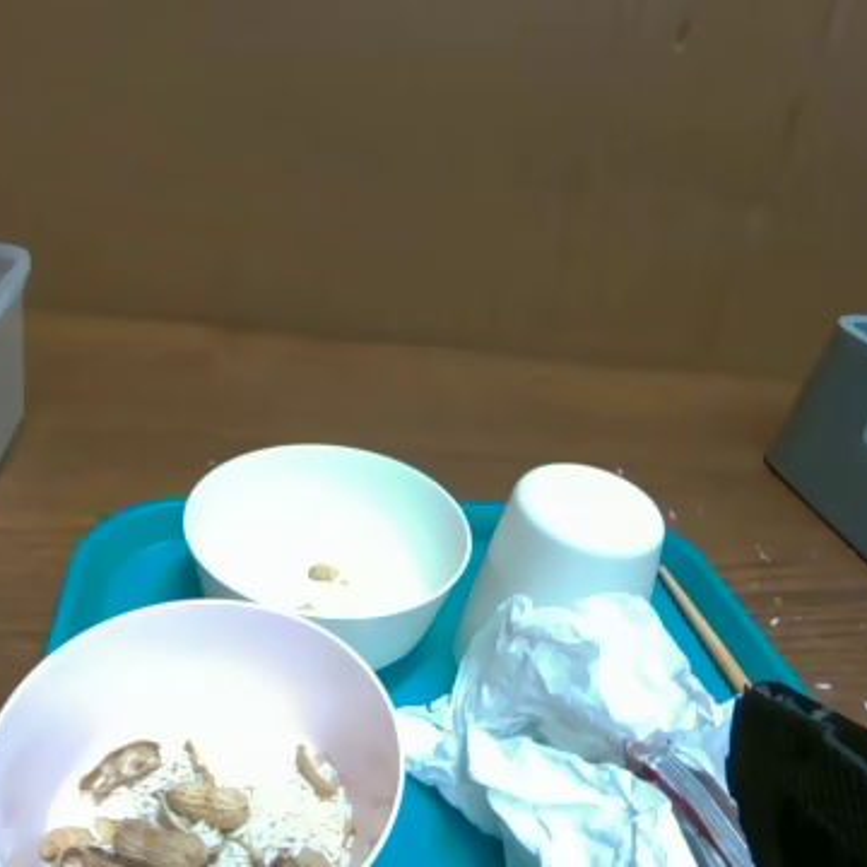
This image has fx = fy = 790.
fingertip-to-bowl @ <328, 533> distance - 0.274m
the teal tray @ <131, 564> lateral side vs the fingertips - Left
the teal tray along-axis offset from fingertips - 0.223m
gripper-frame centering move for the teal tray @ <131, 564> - Left by 0.105m / down by 0.137m
